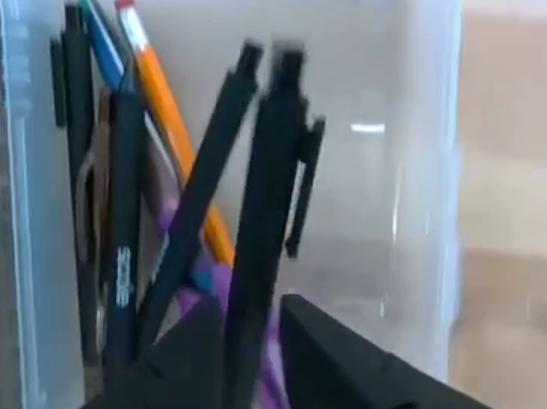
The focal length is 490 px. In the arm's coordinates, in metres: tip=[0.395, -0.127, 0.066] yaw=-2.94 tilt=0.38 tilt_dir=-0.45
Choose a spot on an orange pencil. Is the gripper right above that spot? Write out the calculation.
Orange pencil: at (171, 135)
Spot straight below the gripper: (304, 266)
Offset right in the image: about -0.047 m
Offset up in the image: about 0.046 m
Image right, in the arm's axes = (cos(yaw), sin(yaw)) = (cos(-2.94), sin(-2.94)) = (-0.980, -0.200)
Image up, in the arm's axes = (-sin(yaw), cos(yaw)) = (0.200, -0.980)
Move = offset right * image right + offset up * image up = -0.047 * (-0.980, -0.200) + 0.046 * (0.200, -0.980) = (0.055, -0.036) m
Goal = tip + move = (0.395, -0.127) + (0.055, -0.036) = (0.450, -0.163) m
Distance to move = sqrt(0.055^2 + (-0.036)^2) = 0.066 m
Lined up (within 0.02 m)? 0.066 >= 0.02, so no
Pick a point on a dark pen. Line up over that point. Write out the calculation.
Dark pen: at (260, 227)
Spot straight below the gripper: (304, 266)
Offset right in the image: about -0.004 m
Offset up in the image: about 0.019 m
Image right, in the arm's axes = (cos(yaw), sin(yaw)) = (cos(-2.94), sin(-2.94)) = (-0.980, -0.200)
Image up, in the arm's axes = (-sin(yaw), cos(yaw)) = (0.200, -0.980)
Move = offset right * image right + offset up * image up = -0.004 * (-0.980, -0.200) + 0.019 * (0.200, -0.980) = (0.008, -0.018) m
Goal = tip + move = (0.395, -0.127) + (0.008, -0.018) = (0.403, -0.145) m
Distance to move = sqrt(0.008^2 + (-0.018)^2) = 0.01970 m
Lined up before the move (within 0.02 m)? 0.01970 < 0.02, so yes
